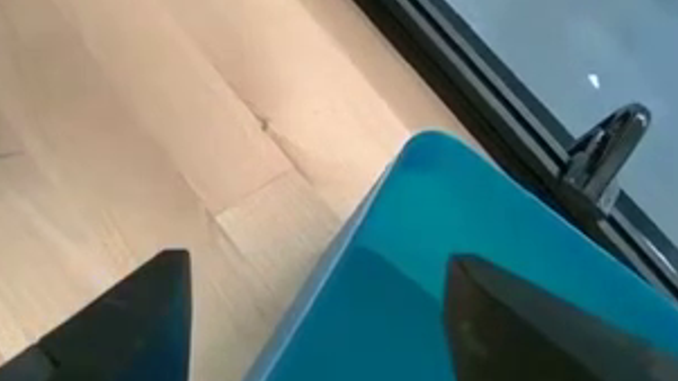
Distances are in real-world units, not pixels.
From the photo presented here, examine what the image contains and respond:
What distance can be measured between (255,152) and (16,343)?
123 millimetres

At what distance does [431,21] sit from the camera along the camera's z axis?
370 millimetres

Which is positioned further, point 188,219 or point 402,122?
point 402,122

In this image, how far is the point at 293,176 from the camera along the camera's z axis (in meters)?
0.302

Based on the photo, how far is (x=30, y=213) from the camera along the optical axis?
24.0cm

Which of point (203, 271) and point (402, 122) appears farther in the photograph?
point (402, 122)

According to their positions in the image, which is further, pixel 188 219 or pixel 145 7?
pixel 145 7

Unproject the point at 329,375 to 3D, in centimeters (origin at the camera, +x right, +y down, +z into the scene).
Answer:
(-0.4, 6.5, 26.1)

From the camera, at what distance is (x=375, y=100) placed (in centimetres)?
34.7

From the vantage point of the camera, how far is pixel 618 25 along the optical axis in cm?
217.6

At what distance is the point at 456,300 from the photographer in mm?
102

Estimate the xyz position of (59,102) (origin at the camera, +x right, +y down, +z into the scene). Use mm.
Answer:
(-107, -34, 267)

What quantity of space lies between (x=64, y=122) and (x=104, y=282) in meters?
0.066

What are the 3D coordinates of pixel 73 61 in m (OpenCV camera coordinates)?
(-0.106, -0.051, 0.279)

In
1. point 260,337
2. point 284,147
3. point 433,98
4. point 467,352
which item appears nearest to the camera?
point 467,352

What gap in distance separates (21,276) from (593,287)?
0.204 meters

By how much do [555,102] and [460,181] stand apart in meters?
1.697

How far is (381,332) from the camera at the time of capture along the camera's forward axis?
280 mm

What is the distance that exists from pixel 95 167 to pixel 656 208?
1.787 metres

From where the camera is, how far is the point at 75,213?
0.248 metres

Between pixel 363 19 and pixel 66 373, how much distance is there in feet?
1.069

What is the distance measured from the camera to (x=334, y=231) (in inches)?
11.72

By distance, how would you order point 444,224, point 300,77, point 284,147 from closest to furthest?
point 444,224, point 284,147, point 300,77
